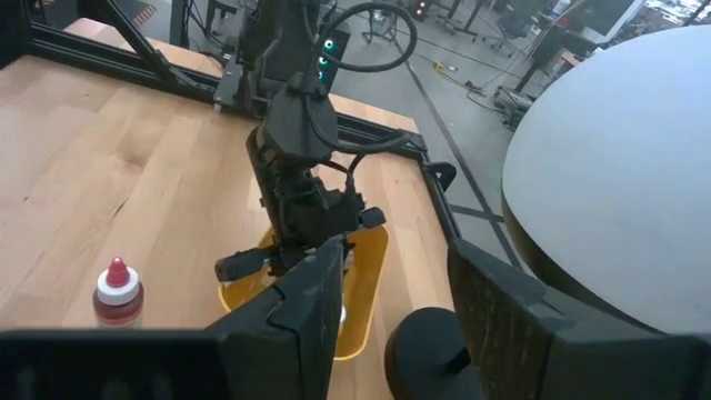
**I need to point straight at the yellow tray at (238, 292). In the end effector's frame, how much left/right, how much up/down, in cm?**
13.1 centimeters left; 16.6 centimeters down

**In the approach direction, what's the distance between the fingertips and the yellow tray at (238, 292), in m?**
roughly 0.218 meters

